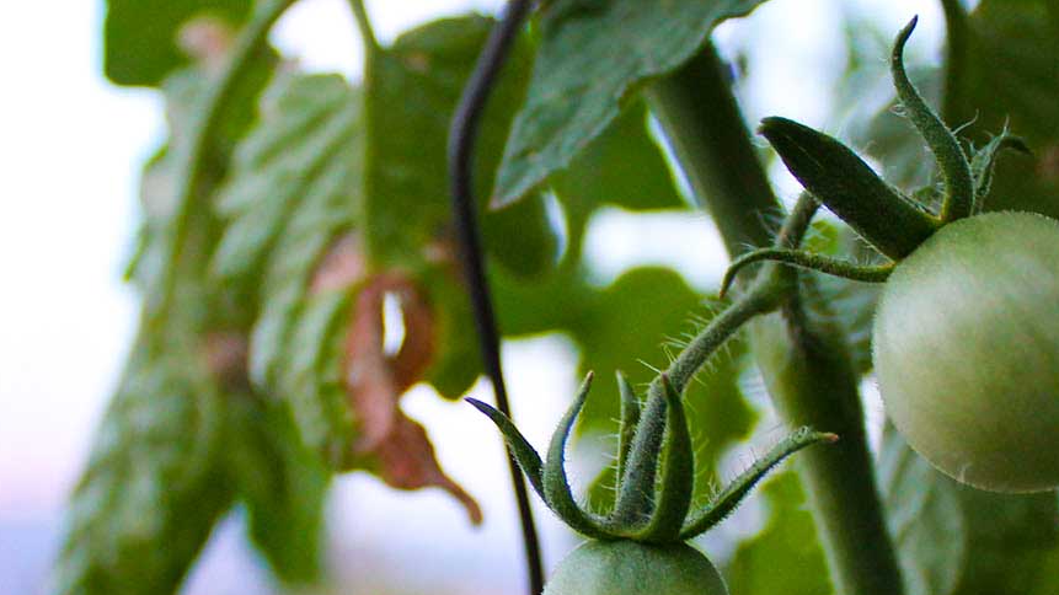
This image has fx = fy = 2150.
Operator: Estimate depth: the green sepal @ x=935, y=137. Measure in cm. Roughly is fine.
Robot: Roughly 19 centimetres from the viewpoint.
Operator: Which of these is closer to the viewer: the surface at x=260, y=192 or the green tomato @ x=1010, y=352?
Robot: The green tomato @ x=1010, y=352 is closer.
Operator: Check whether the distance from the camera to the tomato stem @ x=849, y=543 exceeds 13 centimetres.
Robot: Yep.
